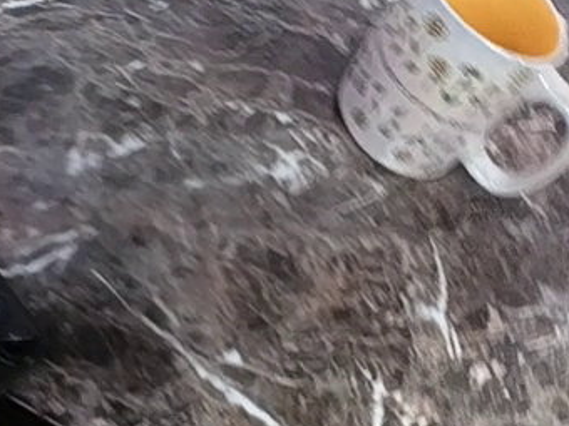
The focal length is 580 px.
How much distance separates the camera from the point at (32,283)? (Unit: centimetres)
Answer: Roughly 25.0cm.
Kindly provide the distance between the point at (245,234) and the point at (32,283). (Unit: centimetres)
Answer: Roughly 11.0cm.
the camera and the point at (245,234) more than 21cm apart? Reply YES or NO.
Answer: YES.
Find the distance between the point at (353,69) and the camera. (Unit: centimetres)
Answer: Roughly 33.2cm.
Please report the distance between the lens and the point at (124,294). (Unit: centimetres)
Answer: Roughly 26.3cm.
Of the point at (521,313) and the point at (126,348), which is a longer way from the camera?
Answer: The point at (521,313).
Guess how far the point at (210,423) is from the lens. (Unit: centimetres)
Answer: Roughly 25.1cm.
